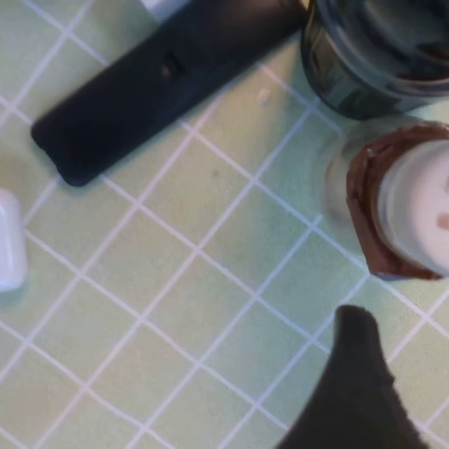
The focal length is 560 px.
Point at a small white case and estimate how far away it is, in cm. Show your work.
Position in the image: (4, 239)
Opposite edges: (8, 191), (8, 291)
Apparent size = 291 − 191 = 100 px
Actual size ≈ 5.0 cm
Distance from the camera = focal length × actual size ÷ apparent size = 560 × 5.0 ÷ 100 = 28.0 cm
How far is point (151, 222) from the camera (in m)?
0.296
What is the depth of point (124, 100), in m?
0.276
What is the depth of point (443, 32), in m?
0.130
